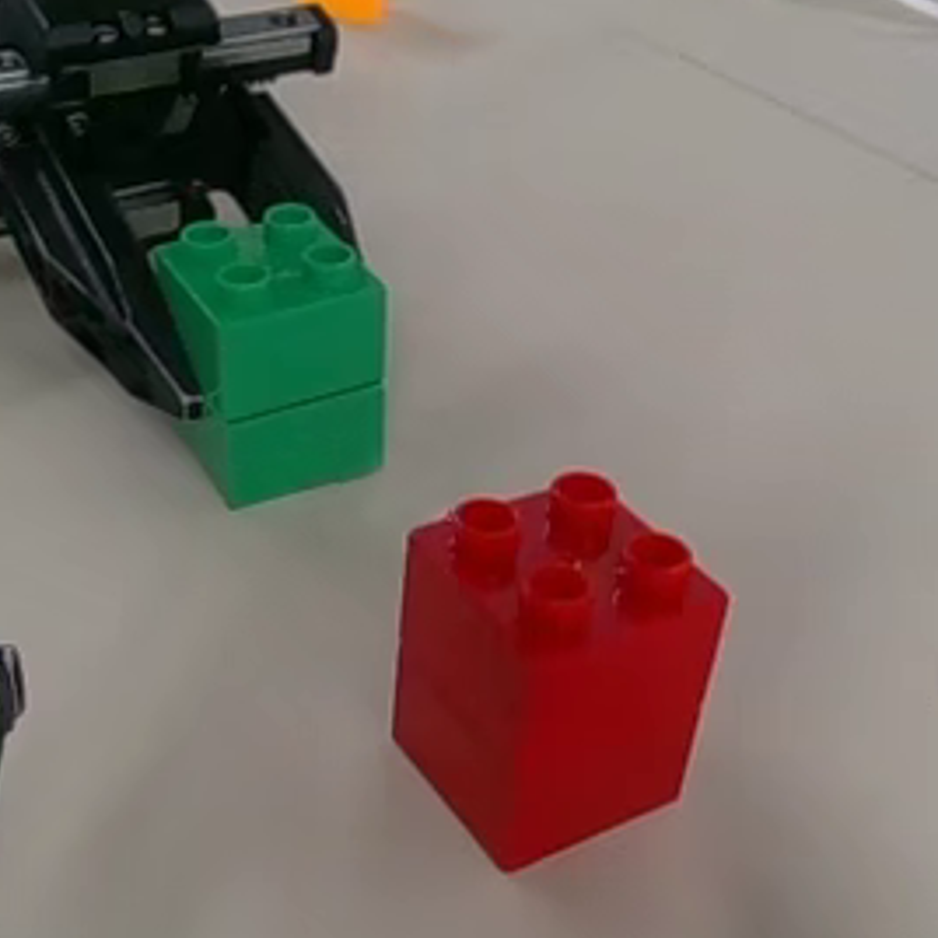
Query: Give the depth of the green cube located at (x=278, y=306) relative to the camera.
Result: about 9.3 inches
Query: How wide is the green cube located at (x=278, y=306), so I know how far to open the claw?
Result: about 1.4 inches
